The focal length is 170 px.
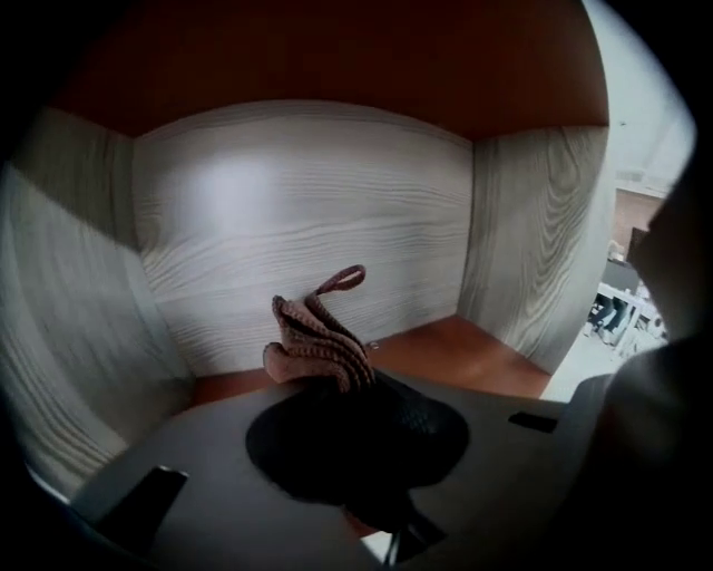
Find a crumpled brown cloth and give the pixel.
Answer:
(318,339)

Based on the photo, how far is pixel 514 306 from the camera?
292mm

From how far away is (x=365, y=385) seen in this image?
8.5cm

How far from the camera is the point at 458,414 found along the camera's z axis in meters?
0.046
